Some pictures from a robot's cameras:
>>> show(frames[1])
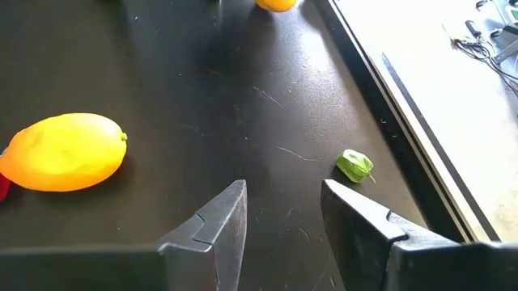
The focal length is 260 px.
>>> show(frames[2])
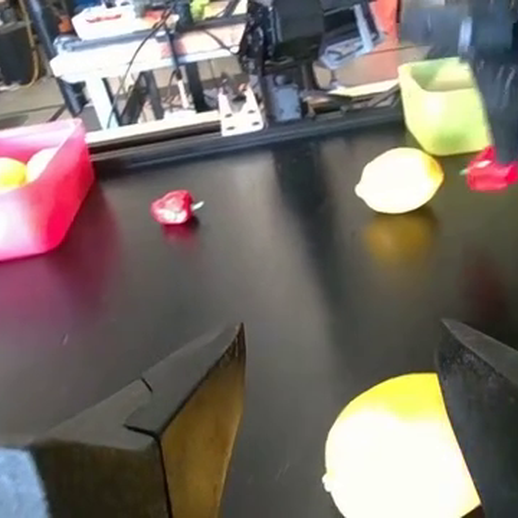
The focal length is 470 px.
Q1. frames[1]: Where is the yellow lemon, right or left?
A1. Left.

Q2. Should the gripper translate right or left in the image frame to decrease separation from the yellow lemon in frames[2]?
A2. Right.

